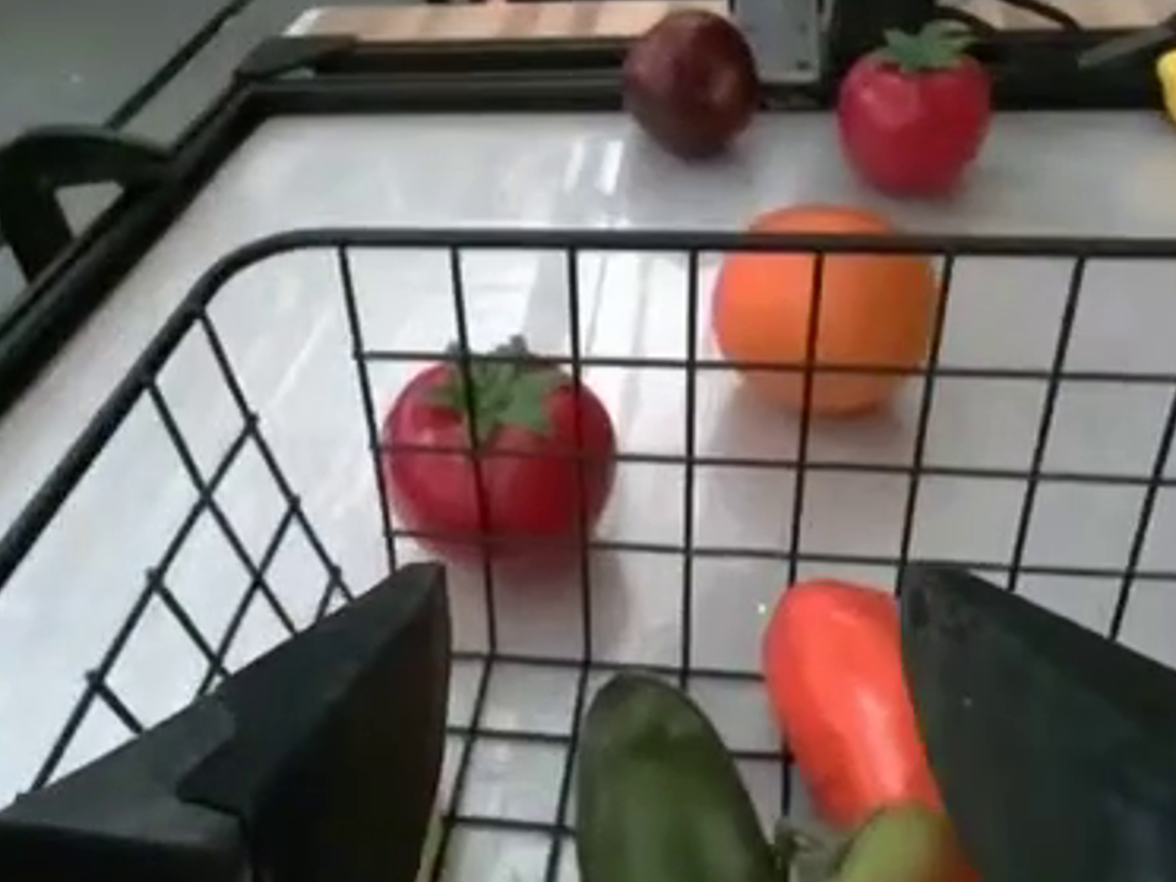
Of the two, the dark red apple at (687, 67) and the orange at (877, 314), which is closest to the camera?
1. the orange 2. the dark red apple
1.
What's the minimum gripper opening that fits around the red tomato at (912, 93)?
1. 1 inch 2. 3 inches
2.
Determine whether the dark red apple at (687, 67) is narrower than 1.1 inches.
1. Yes 2. No
2.
Give me the depth of the red tomato at (912, 93).
1. 25 inches 2. 9 inches 3. 13 inches 4. 18 inches
4.
Checking: how far is the orange at (877, 314) from the red tomato at (912, 93)?
1. 7 inches 2. 4 inches
1.
